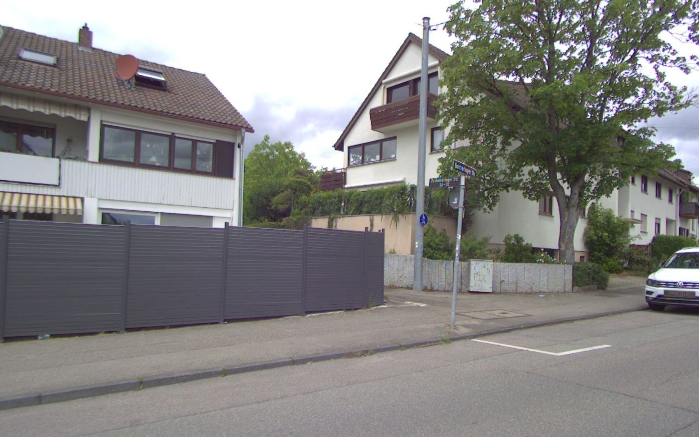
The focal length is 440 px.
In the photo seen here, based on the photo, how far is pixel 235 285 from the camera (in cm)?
875

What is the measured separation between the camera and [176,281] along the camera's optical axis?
8.14m

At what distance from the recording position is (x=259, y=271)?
29.7ft

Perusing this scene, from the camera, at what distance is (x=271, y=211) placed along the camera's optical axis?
2728 cm

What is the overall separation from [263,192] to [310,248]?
1660 centimetres

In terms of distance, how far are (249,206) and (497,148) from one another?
14441mm

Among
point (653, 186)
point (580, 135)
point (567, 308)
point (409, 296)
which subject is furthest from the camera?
point (653, 186)

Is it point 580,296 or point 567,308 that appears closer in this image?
point 567,308

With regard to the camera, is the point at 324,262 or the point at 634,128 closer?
the point at 324,262

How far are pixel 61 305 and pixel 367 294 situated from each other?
6.56m

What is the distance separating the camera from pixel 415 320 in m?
8.96

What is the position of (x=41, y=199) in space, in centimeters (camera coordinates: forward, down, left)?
(1224, -54, 887)

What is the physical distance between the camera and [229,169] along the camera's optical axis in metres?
16.2

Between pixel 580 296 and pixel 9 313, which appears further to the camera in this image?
pixel 580 296

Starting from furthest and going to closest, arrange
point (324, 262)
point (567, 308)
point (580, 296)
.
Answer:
1. point (580, 296)
2. point (567, 308)
3. point (324, 262)

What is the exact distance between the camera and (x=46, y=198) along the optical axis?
493 inches

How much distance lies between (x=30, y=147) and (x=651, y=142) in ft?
64.3

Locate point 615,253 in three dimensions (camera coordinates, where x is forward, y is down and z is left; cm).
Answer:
(2644, 199, -1523)

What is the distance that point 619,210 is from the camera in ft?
97.1

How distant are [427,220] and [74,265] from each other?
13.6m

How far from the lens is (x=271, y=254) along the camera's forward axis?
30.3 ft

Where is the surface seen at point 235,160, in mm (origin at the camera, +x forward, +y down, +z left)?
(16172, -2043, 4206)

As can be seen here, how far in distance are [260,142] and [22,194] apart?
20515 millimetres
